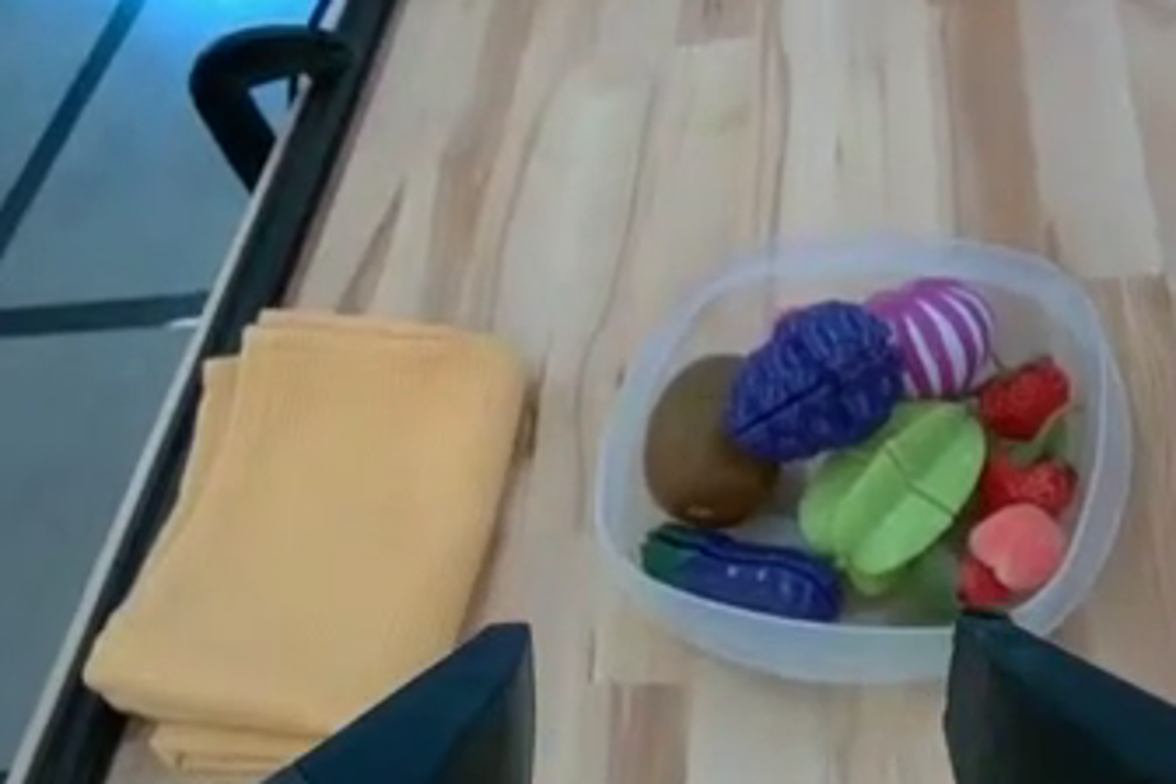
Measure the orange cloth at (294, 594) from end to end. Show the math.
Actual size ≈ 18.9 cm
Opposite edges: (225, 769), (402, 324)
Apparent size = √((402 − 225)² + (769 − 324)²) = 479 px
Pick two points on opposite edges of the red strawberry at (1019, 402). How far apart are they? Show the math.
Actual size ≈ 3.1 cm
Opposite edges: (991, 431), (1055, 367)
Apparent size = √((1055 − 991)² + (431 − 367)²) = 91 px
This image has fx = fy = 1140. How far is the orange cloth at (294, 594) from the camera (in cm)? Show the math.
Depth = focal length × actual size ÷ apparent size = 1140 × 18.9 ÷ 479 = 45.0 cm
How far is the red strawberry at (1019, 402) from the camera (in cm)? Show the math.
Depth = focal length × actual size ÷ apparent size = 1140 × 3.1 ÷ 91 = 38.8 cm
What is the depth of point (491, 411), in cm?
46.5
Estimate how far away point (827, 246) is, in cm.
49.7
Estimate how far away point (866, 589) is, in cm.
36.6
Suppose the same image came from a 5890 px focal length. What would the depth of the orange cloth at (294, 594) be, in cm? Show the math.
Depth = focal length × actual size ÷ apparent size = 5890 × 18.9 ÷ 479 = 232.4 cm
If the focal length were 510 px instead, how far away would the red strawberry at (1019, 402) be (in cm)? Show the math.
Depth = focal length × actual size ÷ apparent size = 510 × 3.1 ÷ 91 = 17.4 cm
